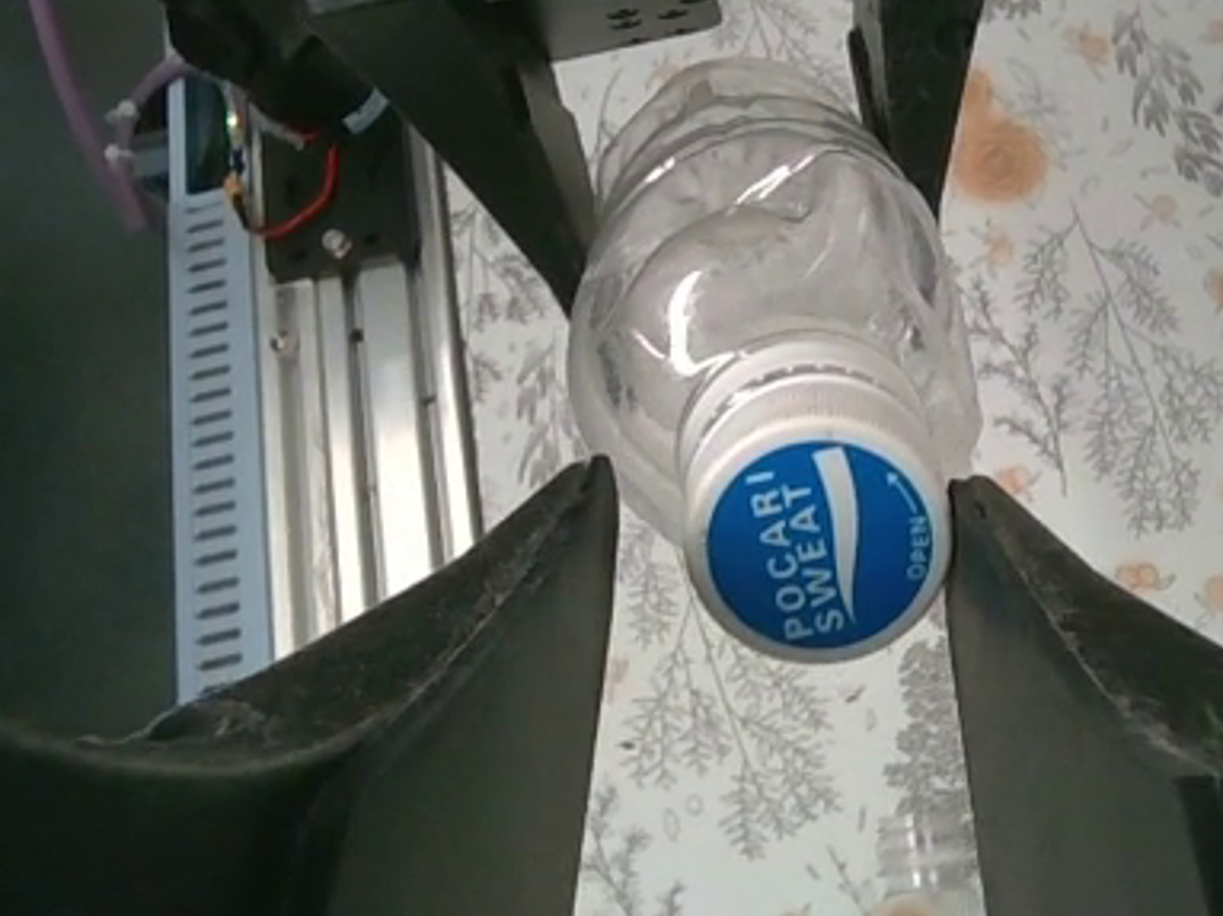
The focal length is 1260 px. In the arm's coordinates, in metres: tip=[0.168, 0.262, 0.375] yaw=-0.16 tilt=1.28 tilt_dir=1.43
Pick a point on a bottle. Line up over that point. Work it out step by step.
Bottle: at (771, 260)
Going straight down, the gripper lands at: (777, 497)
Gap right in the image ≈ -0.003 m
Gap up in the image ≈ 0.043 m
Image right, in the arm's axes = (cos(yaw), sin(yaw)) = (cos(-0.16), sin(-0.16)) = (0.987, -0.159)
Image up, in the arm's axes = (-sin(yaw), cos(yaw)) = (0.159, 0.987)
Move = gap right × image right + gap up × image up = -0.003 × (0.987, -0.159) + 0.043 × (0.159, 0.987) = (0.004, 0.043) m
Goal = tip + move = (0.168, 0.262) + (0.004, 0.043) = (0.172, 0.305) m
Distance to move = √(0.004² + 0.043²) = 0.043 m
Lined up before the move (within 0.02 m)? 0.043 ≥ 0.02, so no
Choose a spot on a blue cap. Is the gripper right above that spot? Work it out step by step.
Blue cap: at (825, 544)
Going straight down, the gripper lands at: (777, 497)
Gap right in the image ≈ 0.006 m
Gap up in the image ≈ -0.007 m
Image right, in the arm's axes = (cos(yaw), sin(yaw)) = (cos(-0.16), sin(-0.16)) = (0.987, -0.159)
Image up, in the arm's axes = (-sin(yaw), cos(yaw)) = (0.159, 0.987)
Move = gap right × image right + gap up × image up = 0.006 × (0.987, -0.159) + (-0.007) × (0.159, 0.987) = (0.005, -0.008) m
Goal = tip + move = (0.168, 0.262) + (0.005, -0.008) = (0.173, 0.254) m
Distance to move = √(0.005² + (-0.008)²) = 0.009 m
Lined up (within 0.02 m)? 0.009 < 0.02, so yes
